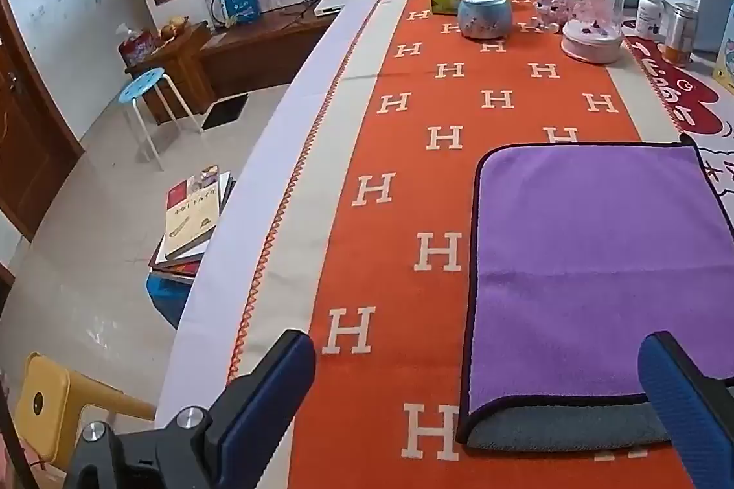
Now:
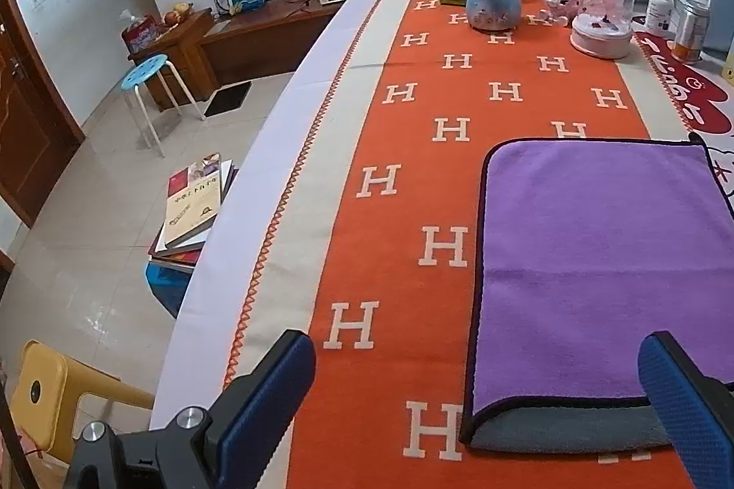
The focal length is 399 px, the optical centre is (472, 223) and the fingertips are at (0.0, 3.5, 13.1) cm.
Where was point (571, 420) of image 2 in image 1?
[568, 419]
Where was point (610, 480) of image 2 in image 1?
[607, 478]
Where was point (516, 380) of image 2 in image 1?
[511, 380]
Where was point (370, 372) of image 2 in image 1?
[368, 375]
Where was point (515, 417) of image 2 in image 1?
[511, 416]
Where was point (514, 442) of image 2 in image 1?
[510, 441]
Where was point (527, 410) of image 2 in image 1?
[523, 410]
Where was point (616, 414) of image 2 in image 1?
[612, 412]
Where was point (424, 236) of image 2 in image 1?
[418, 242]
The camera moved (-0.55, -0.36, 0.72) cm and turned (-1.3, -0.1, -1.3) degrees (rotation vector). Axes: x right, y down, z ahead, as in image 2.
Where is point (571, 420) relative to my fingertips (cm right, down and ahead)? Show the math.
In image 1: (568, 419)
Lens distortion: too large to triangulate
Depth ≈ 26.2 cm
Right of the camera ≈ 7.3 cm
Down from the camera ≈ 14.6 cm
From the fingertips = (right, down, depth) − fingertips = (7.3, 14.6, 26.2) − (0.0, 3.5, 13.1) = (7.3, 11.1, 13.1) cm
Would the fingertips close on that exact spot? no
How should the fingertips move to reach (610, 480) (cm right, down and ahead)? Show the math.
In image 1: (607, 478)
Lens distortion: too large to triangulate
Depth ≈ 24.4 cm
Right of the camera ≈ 10.5 cm
Down from the camera ≈ 19.6 cm
From the fingertips = (right, down, depth) − fingertips = (10.5, 19.6, 24.4) − (0.0, 3.5, 13.1) = (10.5, 16.1, 11.3) cm
Would the fingertips close on that exact spot? no
